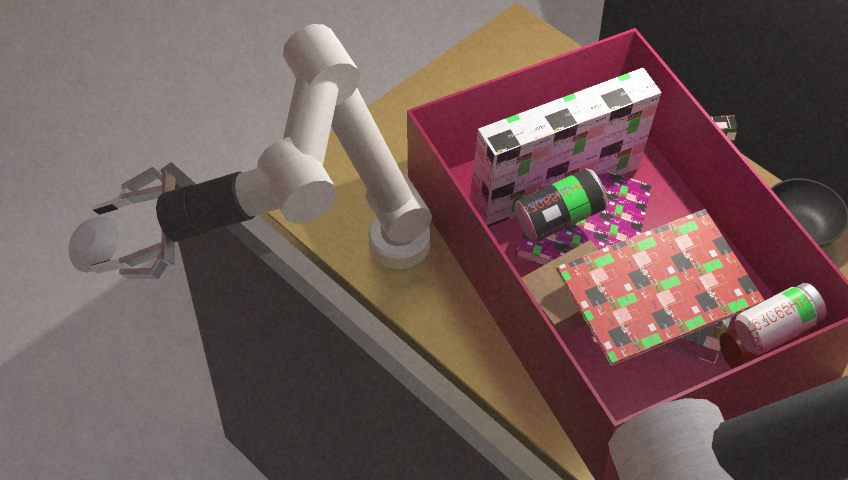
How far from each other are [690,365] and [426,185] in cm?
47.9

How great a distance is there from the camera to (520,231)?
2079 mm

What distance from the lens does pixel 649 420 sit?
46.92 inches

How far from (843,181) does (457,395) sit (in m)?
0.837

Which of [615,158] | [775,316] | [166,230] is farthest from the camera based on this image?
[615,158]

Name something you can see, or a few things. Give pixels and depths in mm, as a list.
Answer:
- book (658, 286): 1860 mm

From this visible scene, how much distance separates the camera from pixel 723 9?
7.986 feet

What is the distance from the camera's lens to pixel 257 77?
3178 mm

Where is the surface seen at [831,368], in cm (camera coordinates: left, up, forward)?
(-57.1, -18.0, 187.8)

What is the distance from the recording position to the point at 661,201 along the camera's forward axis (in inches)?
83.28

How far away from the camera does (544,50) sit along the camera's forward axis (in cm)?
232.4

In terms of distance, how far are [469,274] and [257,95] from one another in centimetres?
127.9

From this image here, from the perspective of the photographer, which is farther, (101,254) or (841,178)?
(841,178)

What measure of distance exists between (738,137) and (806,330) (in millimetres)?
844

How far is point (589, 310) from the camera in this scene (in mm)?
1838

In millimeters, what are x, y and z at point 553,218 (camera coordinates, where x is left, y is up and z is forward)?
(-184, 31, 1911)

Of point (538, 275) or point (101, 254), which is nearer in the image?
point (101, 254)

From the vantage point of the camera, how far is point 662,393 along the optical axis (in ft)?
6.241
